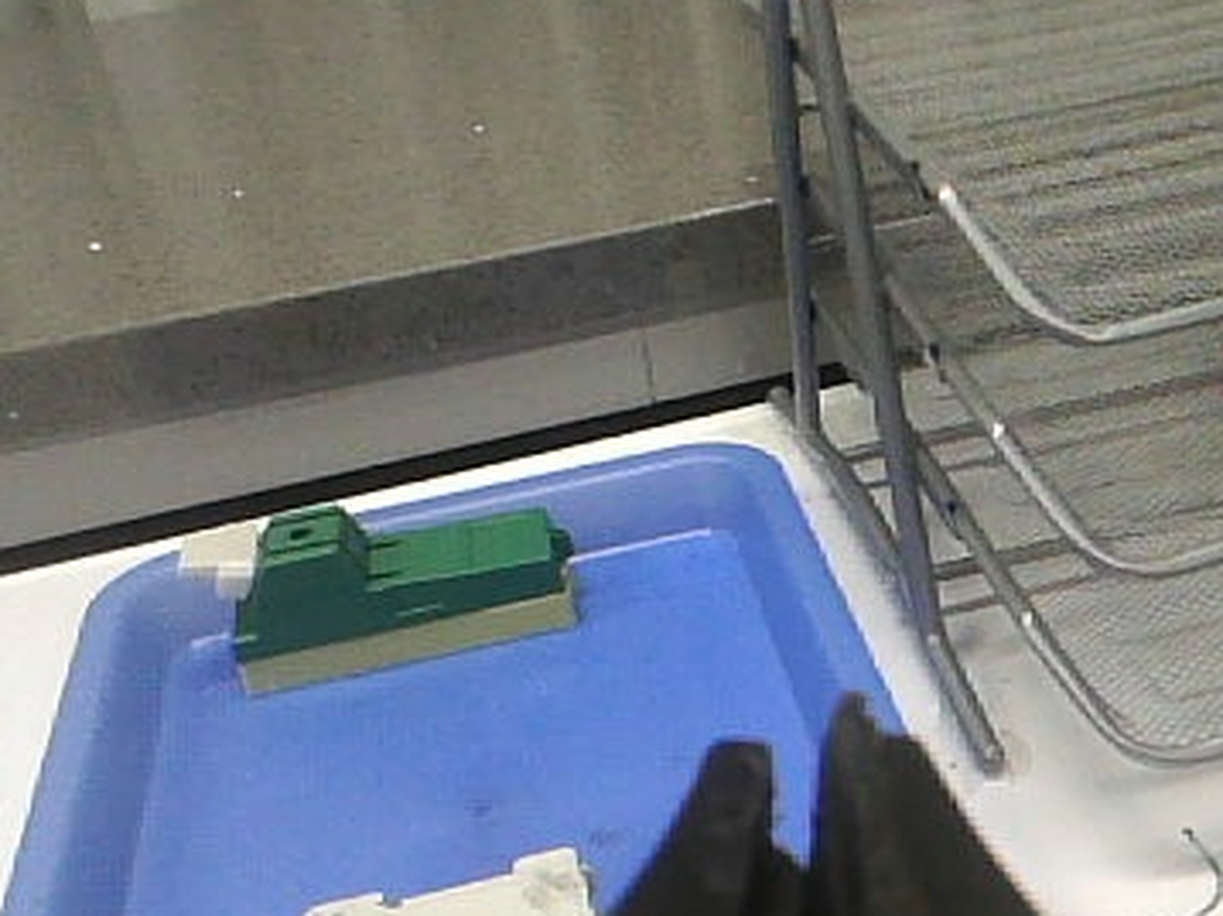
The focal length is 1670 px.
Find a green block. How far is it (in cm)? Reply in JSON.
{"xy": [346, 603], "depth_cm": 58.8}
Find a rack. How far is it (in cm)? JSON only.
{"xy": [1105, 135], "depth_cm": 55.9}
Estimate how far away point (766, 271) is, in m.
0.733
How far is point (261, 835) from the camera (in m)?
0.530
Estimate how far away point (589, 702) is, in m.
0.572
